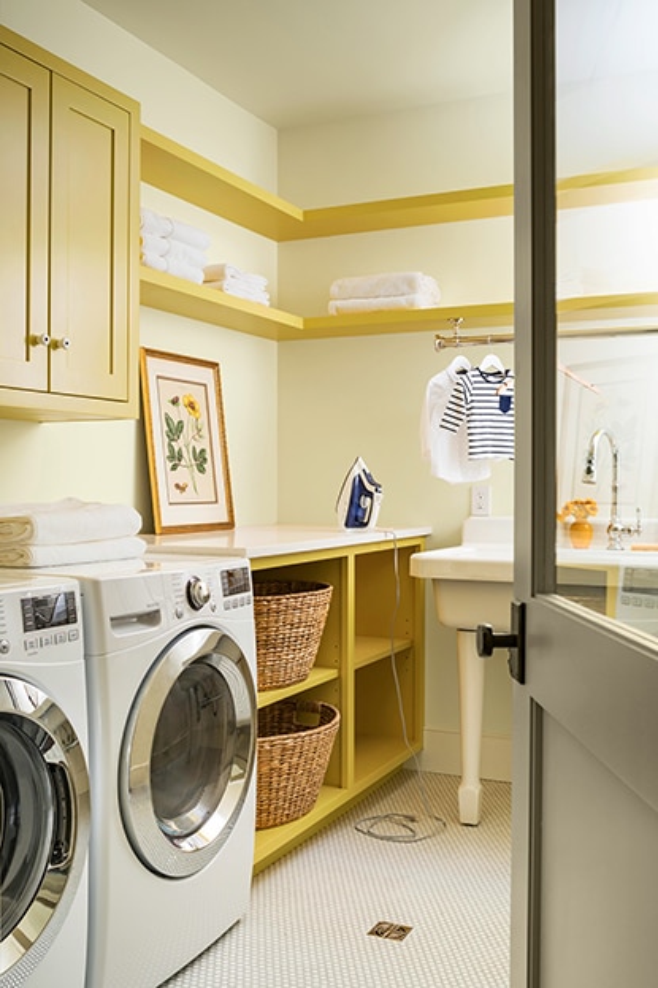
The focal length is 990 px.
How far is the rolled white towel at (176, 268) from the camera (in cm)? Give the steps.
Endpoints: (142, 257), (203, 276)
Actual span ≈ 19.6 cm
Apparent span = √((203 - 142)² + (276 - 257)²) = 64 px
Distance from the camera = focal length × actual span / apparent span = 990 × 19.6 / 64 = 303.2 cm
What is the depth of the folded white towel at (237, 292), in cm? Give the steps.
Endpoints: (205, 280), (269, 298)
Actual span ≈ 23.0 cm
Apparent span = √((269 - 205)² + (298 - 280)²) = 66 px
Distance from the camera = focal length × actual span / apparent span = 990 × 23.0 / 66 = 345.0 cm
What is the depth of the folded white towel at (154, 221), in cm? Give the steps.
Endpoints: (140, 218), (171, 231)
Actual span ≈ 10.1 cm
Apparent span = √((171 - 140)² + (231 - 218)²) = 34 px
Distance from the camera = focal length × actual span / apparent span = 990 × 10.1 / 34 = 294.1 cm
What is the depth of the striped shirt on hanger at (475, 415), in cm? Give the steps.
Endpoints: (477, 366), (477, 459)
Actual span ≈ 32.7 cm
Apparent span = 459 - 366 = 93 px
Distance from the camera = focal length × actual span / apparent span = 990 × 32.7 / 93 = 348.1 cm
